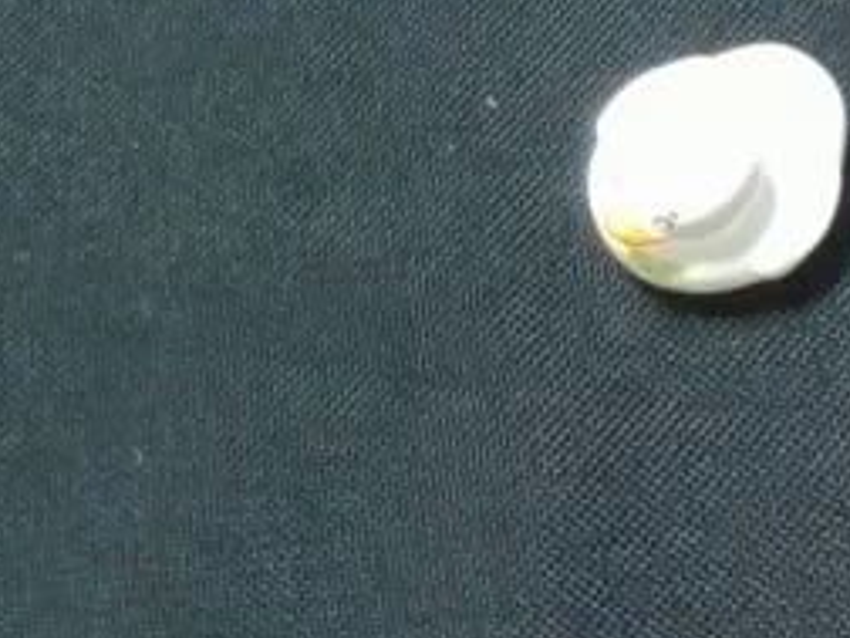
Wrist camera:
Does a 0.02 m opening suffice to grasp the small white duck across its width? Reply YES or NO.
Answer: NO
